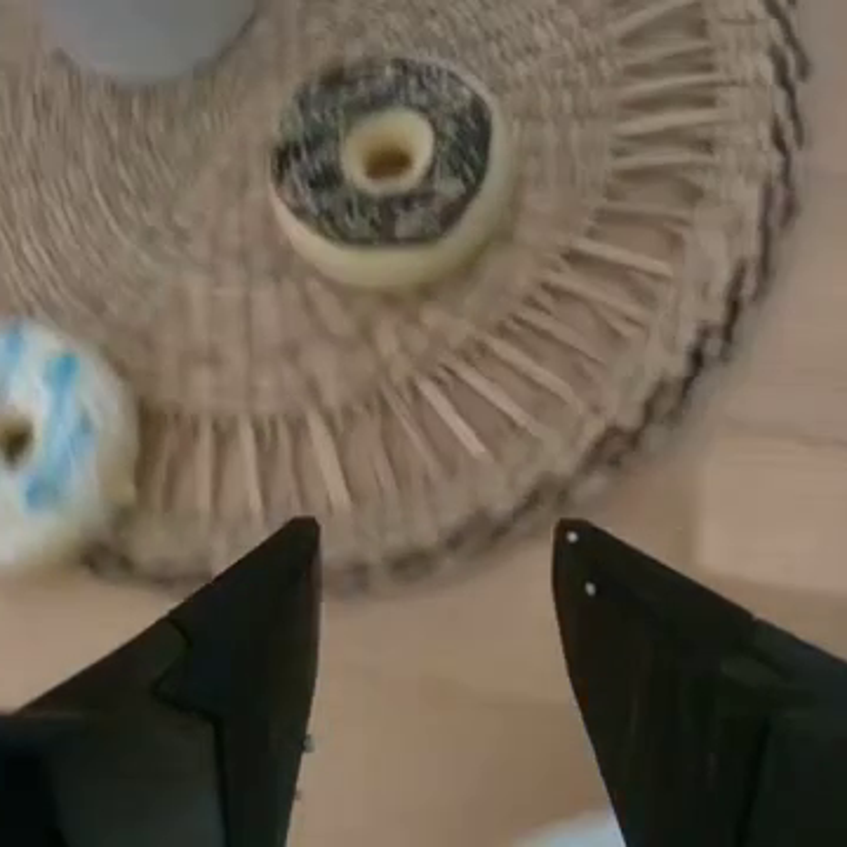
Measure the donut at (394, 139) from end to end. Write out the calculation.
True span ~ 7.8 cm
Opposite edges: (271, 174), (509, 174)
Span in pixels = 509 - 271 = 238 px
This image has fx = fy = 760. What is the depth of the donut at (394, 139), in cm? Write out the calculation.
Depth = focal length * true span / span in pixels = 760 * 7.8 / 238 = 24.9 cm
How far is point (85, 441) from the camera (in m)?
0.242
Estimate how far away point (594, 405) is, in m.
0.241
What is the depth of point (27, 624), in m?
0.264
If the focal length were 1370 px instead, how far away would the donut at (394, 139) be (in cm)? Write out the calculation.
Depth = focal length * true span / span in pixels = 1370 * 7.8 / 238 = 44.9 cm
